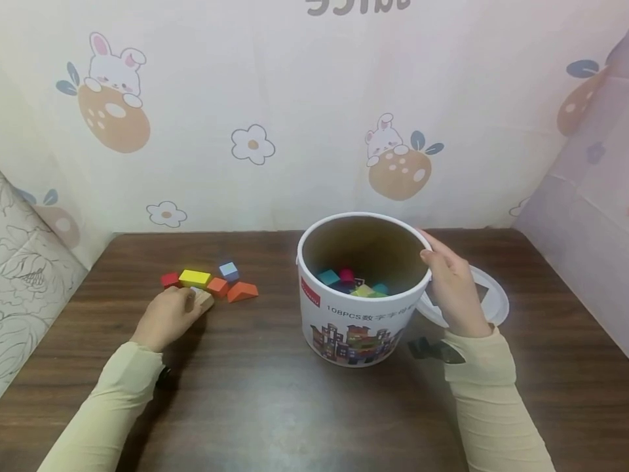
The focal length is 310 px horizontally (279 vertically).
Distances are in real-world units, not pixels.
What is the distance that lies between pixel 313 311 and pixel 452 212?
1.508 feet

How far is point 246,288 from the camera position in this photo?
1.953ft

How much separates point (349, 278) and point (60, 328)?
54.2 centimetres

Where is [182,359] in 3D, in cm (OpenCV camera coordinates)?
(-22.1, 23.0, 50.2)

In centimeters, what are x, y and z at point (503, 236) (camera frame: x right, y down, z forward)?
(45.3, 0.3, 75.6)

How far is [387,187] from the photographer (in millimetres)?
669

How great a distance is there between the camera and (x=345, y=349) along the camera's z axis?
44.8cm

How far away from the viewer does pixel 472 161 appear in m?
0.627

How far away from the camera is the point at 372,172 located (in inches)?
25.91

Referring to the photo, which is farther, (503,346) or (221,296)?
(221,296)

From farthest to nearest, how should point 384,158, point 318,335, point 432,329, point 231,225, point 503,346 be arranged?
point 231,225 > point 384,158 > point 432,329 > point 318,335 > point 503,346

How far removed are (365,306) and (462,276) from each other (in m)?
0.123

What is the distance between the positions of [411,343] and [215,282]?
0.375 m

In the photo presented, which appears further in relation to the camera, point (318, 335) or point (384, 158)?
point (384, 158)

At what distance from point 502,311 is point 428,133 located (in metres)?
0.391

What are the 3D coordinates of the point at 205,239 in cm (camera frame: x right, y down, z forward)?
(-26.1, 0.8, 72.2)

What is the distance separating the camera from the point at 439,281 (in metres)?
0.368

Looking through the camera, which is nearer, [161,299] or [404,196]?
[161,299]

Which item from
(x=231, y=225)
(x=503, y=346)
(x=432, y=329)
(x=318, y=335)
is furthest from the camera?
(x=231, y=225)

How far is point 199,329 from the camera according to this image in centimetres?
54.3

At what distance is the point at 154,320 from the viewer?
17.04 inches

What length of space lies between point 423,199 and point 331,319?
422 mm

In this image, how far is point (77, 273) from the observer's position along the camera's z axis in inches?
24.87
